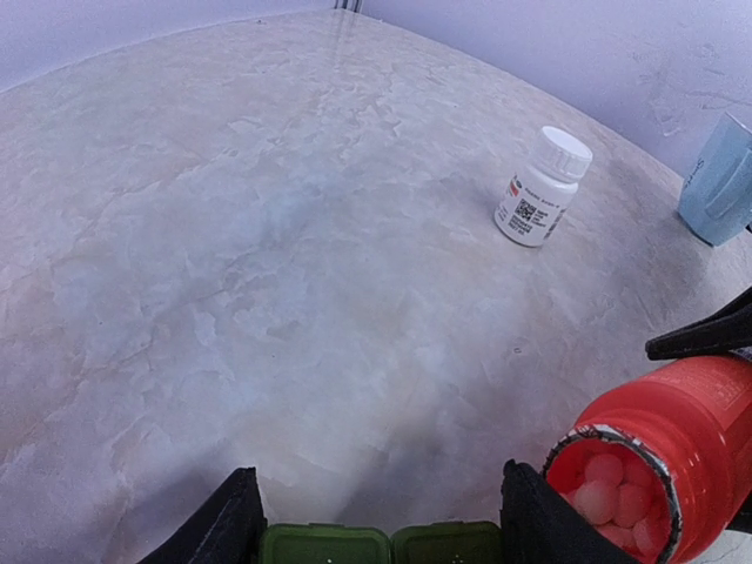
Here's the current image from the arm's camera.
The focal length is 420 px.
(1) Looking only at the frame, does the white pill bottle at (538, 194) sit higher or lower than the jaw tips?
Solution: higher
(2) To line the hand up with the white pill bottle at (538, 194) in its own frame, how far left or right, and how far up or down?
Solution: right: 3.1 in, up: 1.7 in
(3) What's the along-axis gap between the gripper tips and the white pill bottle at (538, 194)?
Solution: about 5.0 in
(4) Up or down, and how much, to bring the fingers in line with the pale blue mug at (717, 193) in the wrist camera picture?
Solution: up: 1.5 in
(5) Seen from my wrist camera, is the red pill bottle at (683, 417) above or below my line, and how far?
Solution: up: 1.1 in
